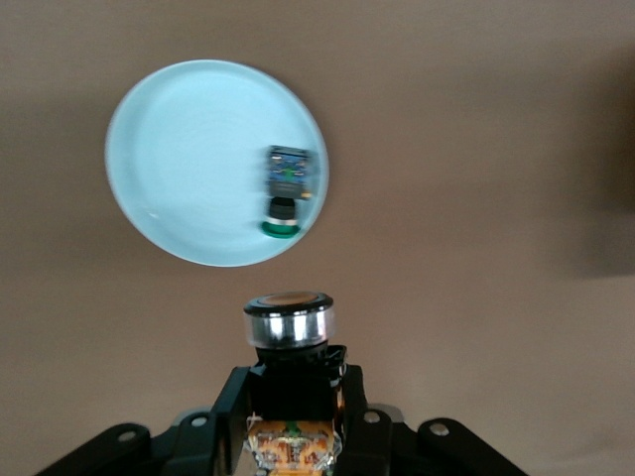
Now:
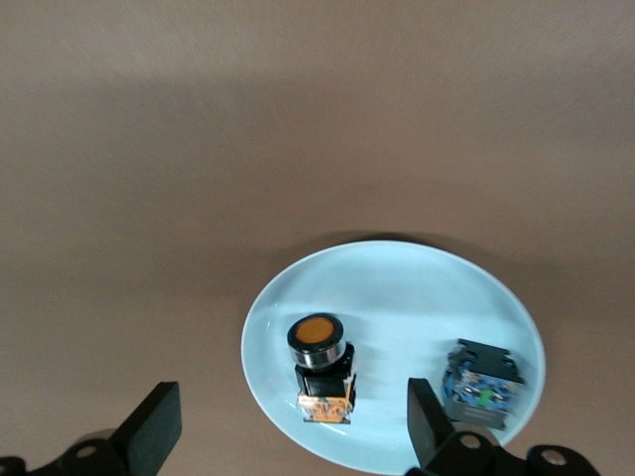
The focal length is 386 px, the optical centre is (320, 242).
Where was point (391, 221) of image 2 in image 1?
[205, 53]
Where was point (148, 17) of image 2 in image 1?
out of view
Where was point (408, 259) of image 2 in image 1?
[222, 82]
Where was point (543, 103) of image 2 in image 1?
out of view
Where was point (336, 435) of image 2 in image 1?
[200, 246]
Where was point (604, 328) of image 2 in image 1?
[359, 123]
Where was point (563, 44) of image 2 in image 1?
out of view
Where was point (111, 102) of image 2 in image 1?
out of view
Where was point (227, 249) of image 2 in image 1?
[83, 90]
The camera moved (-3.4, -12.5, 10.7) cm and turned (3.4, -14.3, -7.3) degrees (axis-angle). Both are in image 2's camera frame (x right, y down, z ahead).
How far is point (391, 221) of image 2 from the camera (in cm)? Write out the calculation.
In image 1: (205, 53)
Lens distortion: small
Without the rotation = (205, 53) rotated by (-3.4, 14.3, 7.3) degrees = (328, 80)
Disparity in y = 80 - 221 = -141 px
Pixels from centre = 80 - 242 = -162 px
Depth = (focal length * move down - pixels from centre * move ahead) / disparity = (386 * (-12.5) - (-162) * 10.7) / (-141) = (-4825 - (-1733.4)) / (-141) = -3091.6 / (-141) = 21.9 cm
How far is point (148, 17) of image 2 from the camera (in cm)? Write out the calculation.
In image 1: out of view, so can't triangulate
Depth by eye ≈ 19.4 cm
